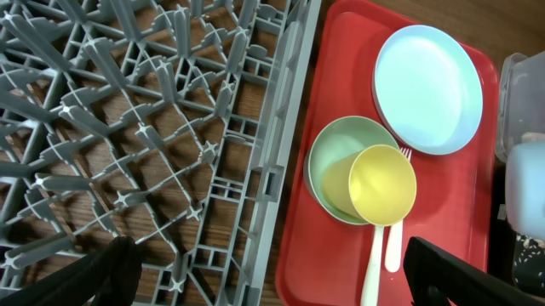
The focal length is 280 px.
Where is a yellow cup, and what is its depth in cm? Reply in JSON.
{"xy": [370, 179], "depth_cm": 31.2}
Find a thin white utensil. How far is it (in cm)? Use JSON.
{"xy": [392, 258], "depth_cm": 34.6}
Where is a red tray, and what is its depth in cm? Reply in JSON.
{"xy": [326, 246], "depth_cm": 33.2}
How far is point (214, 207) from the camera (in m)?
0.30
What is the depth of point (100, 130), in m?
0.25
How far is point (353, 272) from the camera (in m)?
0.34
